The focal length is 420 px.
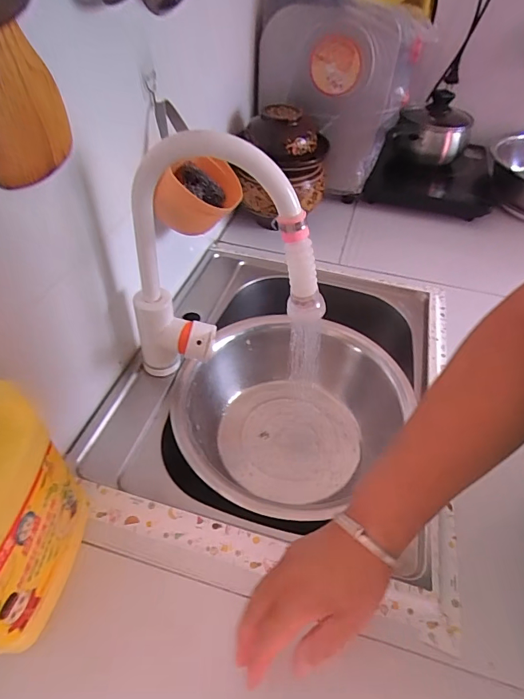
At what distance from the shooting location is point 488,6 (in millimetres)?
914

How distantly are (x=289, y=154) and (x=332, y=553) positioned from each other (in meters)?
0.693

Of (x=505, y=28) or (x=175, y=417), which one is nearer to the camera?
(x=175, y=417)

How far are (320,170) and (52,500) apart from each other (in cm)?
72.8

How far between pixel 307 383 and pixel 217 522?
12.90 inches

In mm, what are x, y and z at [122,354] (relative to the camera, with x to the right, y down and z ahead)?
(-197, 8, 594)

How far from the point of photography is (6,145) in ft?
1.068

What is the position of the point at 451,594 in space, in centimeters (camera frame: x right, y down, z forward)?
(18.9, 24.5, 42.3)

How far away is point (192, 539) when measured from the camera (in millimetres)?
451

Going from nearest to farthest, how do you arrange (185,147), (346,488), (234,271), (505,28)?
1. (185,147)
2. (346,488)
3. (234,271)
4. (505,28)

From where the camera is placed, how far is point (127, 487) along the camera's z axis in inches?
19.07

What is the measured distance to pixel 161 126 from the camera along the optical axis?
1.827 feet

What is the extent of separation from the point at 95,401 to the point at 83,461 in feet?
0.296

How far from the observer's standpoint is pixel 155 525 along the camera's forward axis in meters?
0.458

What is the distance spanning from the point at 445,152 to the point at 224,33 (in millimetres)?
580

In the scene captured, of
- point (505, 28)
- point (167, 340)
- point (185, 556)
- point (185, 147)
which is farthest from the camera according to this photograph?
point (505, 28)

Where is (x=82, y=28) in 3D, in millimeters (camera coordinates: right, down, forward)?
(-176, -315, 414)

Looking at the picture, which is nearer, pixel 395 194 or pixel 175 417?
pixel 175 417

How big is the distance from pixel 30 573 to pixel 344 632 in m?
0.251

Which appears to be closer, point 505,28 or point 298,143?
point 298,143

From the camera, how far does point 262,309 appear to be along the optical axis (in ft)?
2.723

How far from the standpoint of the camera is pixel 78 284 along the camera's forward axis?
0.479 m

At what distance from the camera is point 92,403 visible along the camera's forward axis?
1.868 ft
